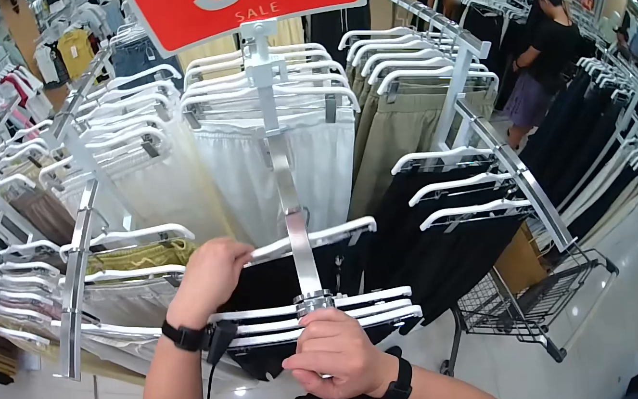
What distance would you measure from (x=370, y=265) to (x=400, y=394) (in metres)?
0.697

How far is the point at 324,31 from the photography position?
1.664 metres

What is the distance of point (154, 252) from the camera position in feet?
1.901

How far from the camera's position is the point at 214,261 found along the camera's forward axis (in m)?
0.386

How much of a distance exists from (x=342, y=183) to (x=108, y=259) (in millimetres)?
587

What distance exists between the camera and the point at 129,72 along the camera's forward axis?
1.375m

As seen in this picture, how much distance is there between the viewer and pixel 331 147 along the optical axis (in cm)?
63.1

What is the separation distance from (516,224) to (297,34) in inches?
60.81

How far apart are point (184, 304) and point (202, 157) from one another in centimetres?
38.6

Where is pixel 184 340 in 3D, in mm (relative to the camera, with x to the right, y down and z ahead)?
(-176, 189, 333)

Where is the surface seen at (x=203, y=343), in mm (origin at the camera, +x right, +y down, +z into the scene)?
(-158, 203, 358)

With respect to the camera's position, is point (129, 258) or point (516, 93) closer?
point (129, 258)

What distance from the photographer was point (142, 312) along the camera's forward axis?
1.907 ft

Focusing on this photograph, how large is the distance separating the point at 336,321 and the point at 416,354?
1326mm

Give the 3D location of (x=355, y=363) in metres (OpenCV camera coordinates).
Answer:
(0.042, 0.169, 0.273)

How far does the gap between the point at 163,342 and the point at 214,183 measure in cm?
44.4

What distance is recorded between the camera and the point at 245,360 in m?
0.713

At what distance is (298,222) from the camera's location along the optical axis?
411 mm

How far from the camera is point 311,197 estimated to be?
74.6 centimetres
